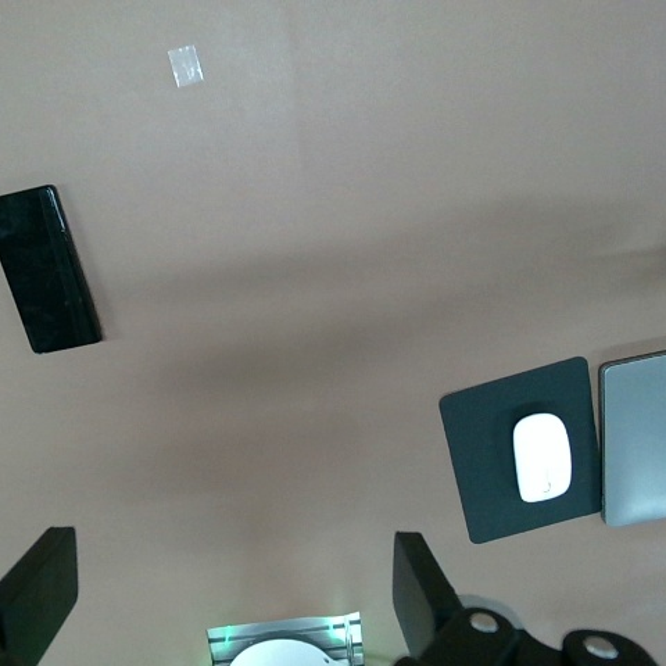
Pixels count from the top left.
Input: Looking at this photo, what's the depth of the small black phone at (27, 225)? Use millimeters.
Output: 505
Input: The small black phone - up or down from the gripper axis in the wrist image?
Output: up
Input: Compute the lateral displacement of the small black phone from the center of the fingertips. Use millimeters.
Output: 220 left
